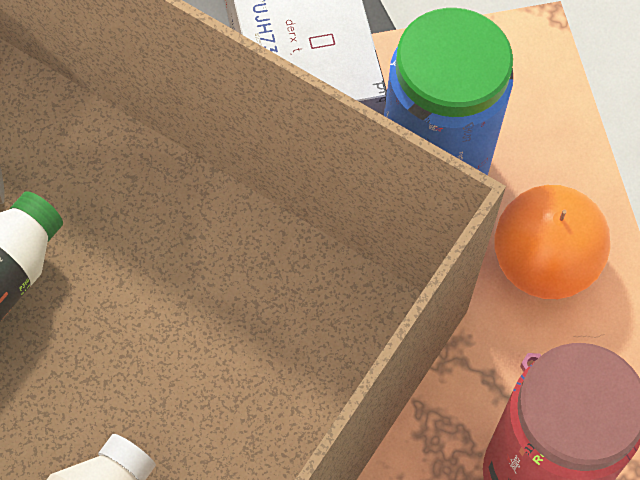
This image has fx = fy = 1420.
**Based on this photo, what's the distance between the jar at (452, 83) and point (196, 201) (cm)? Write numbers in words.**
twenty centimetres

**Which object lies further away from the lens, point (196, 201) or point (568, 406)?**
point (196, 201)

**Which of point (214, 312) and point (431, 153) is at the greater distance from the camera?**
point (214, 312)

